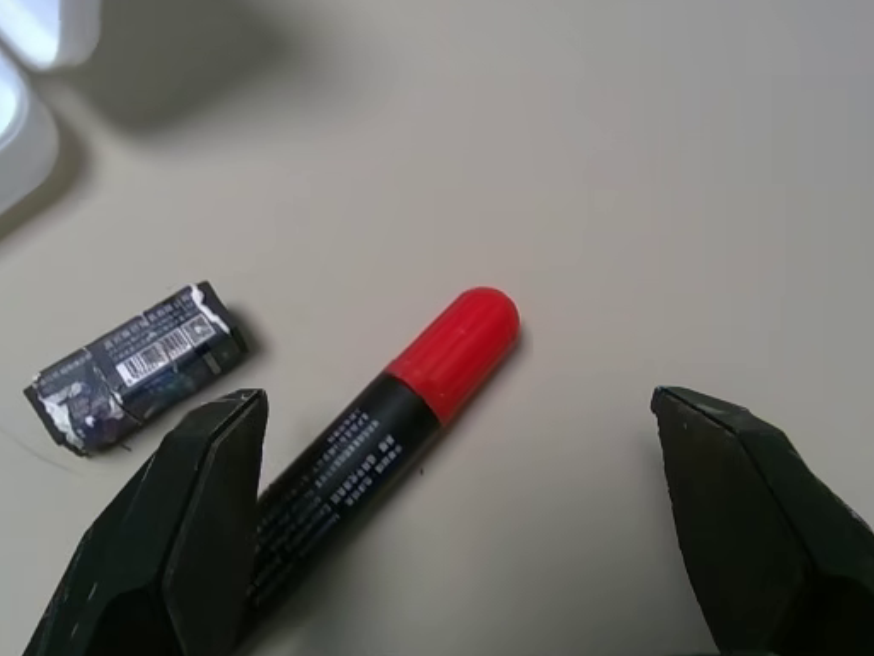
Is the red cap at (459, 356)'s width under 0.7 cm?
No.
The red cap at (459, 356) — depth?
The depth is 143 mm.
